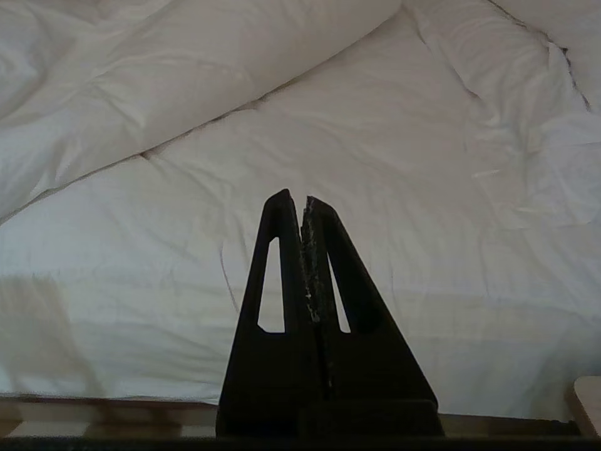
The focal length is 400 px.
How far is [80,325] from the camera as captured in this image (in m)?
0.432

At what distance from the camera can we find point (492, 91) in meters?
0.591

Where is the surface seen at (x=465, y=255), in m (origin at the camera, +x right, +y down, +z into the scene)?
(0.169, 0.031, 0.430)

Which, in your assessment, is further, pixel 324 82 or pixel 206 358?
pixel 324 82

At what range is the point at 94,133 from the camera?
0.459 m

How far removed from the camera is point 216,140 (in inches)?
21.43

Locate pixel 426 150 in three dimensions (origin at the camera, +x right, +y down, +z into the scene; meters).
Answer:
(0.160, -0.096, 0.534)

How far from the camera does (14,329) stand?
441 millimetres

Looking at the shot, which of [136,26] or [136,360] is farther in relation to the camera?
[136,26]

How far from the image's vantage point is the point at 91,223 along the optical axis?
16.99 inches

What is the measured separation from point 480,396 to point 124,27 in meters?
0.726

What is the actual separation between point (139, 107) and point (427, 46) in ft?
1.874

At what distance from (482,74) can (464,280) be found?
364 mm

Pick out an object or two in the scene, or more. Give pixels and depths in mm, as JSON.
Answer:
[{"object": "duvet", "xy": [270, 163], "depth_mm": 508}]

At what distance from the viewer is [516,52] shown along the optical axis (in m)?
0.589

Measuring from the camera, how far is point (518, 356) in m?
0.428

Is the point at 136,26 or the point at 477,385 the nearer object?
the point at 477,385

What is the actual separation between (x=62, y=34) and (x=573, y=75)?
0.719 metres
